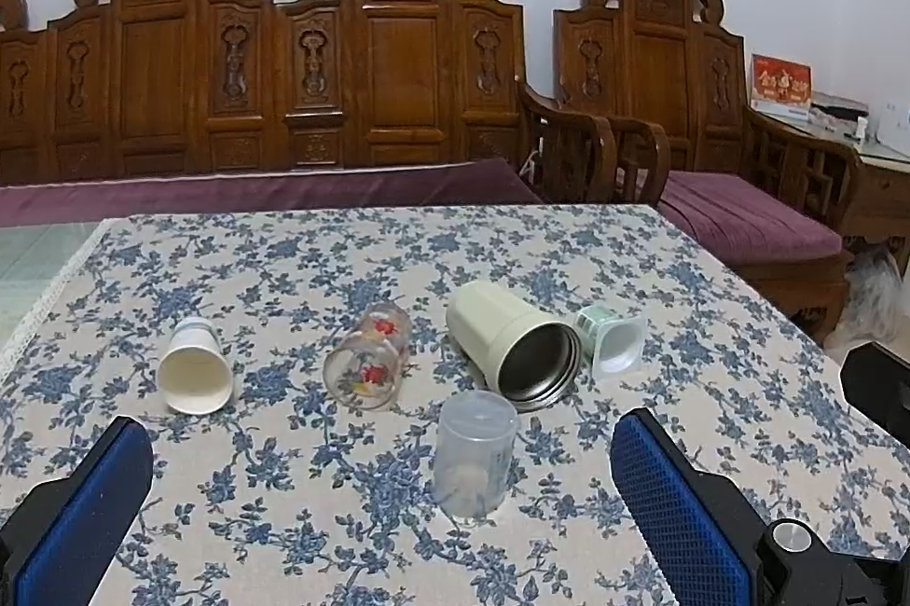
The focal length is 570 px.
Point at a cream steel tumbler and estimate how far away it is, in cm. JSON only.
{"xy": [513, 337], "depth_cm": 47.1}
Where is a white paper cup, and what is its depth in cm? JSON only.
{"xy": [194, 365], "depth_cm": 48.2}
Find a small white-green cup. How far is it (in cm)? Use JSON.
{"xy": [613, 337], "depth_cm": 53.9}
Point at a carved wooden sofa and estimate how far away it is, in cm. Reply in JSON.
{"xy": [292, 90], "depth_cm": 152.8}
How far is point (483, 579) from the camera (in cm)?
34.2
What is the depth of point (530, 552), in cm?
36.2
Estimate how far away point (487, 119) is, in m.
1.577
